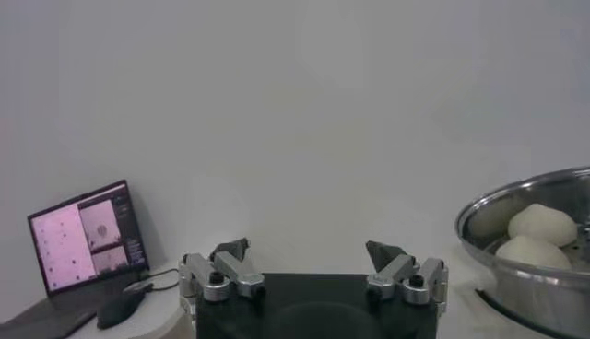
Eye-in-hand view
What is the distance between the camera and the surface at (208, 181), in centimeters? Maybe 79.9 cm.
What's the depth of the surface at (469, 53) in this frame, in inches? 24.7 in, roughly.
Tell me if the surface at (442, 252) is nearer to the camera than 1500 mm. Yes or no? Yes
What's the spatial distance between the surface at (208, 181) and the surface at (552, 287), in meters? About 0.707 m apart.
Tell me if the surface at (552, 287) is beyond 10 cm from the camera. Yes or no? Yes
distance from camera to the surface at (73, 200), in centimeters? 85.6 cm or so.
